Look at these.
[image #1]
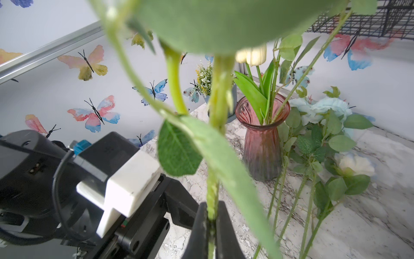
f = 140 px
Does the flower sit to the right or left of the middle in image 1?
right

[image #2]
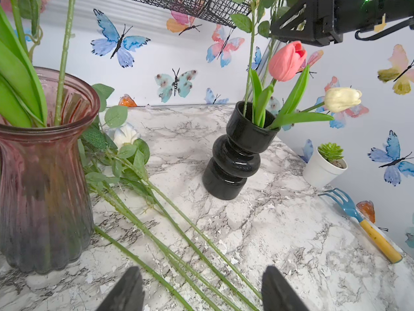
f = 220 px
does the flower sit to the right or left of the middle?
right

